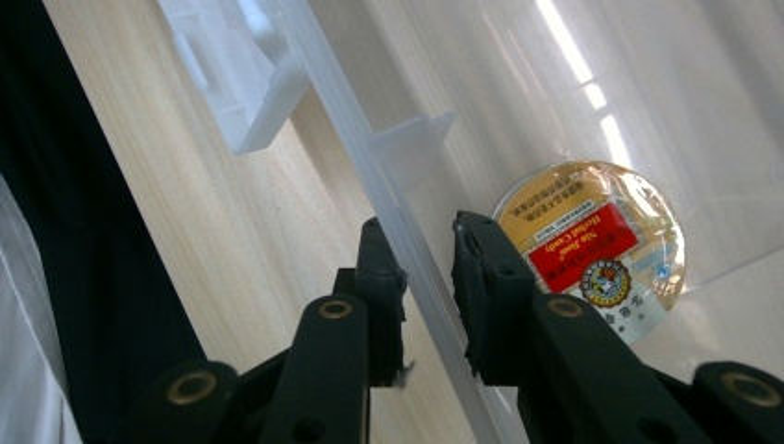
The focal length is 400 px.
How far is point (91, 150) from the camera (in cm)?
21.2
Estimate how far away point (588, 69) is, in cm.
17.1
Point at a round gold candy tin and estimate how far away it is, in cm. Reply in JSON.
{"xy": [587, 219], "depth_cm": 14.4}
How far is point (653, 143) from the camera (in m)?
0.17
